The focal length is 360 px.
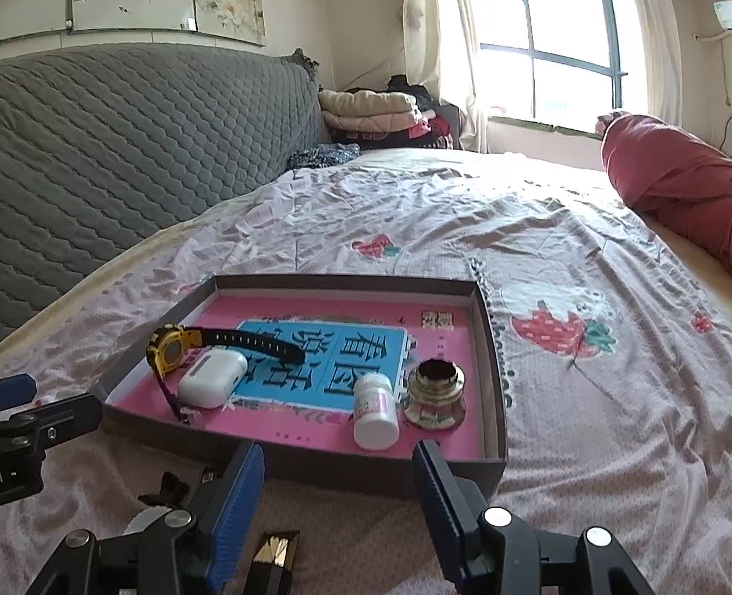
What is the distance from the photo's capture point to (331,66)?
237.9cm

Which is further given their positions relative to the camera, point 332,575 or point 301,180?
point 301,180

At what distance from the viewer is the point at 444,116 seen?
7.402ft

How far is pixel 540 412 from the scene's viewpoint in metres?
0.229

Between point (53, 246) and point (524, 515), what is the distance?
0.757 m

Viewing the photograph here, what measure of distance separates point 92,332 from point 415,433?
39.9cm

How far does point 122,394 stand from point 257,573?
0.207 meters

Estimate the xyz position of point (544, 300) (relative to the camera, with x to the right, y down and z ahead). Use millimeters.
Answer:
(204, -3, 373)

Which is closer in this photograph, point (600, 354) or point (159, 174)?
point (600, 354)

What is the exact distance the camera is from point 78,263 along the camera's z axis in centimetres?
51.9

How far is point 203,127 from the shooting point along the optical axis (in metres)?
0.880

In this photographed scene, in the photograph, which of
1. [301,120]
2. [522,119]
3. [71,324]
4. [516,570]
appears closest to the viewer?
[516,570]

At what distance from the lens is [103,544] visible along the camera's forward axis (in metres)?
0.052

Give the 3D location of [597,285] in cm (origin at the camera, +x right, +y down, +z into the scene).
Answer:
(30.4, -2.8, 40.1)

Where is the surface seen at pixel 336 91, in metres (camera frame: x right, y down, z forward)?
(-0.194, -1.633, 2.461)

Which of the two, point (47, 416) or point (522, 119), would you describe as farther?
point (522, 119)

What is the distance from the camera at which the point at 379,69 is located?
7.627 ft

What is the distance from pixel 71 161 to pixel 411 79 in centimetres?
239.1

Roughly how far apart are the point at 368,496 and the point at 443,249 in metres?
0.381

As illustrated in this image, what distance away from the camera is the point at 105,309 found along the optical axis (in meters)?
0.374

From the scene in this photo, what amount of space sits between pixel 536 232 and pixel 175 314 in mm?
540

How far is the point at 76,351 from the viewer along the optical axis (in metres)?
0.311

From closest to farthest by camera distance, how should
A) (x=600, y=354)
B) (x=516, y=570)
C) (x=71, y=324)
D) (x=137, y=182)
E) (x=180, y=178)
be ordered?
(x=516, y=570), (x=600, y=354), (x=71, y=324), (x=137, y=182), (x=180, y=178)
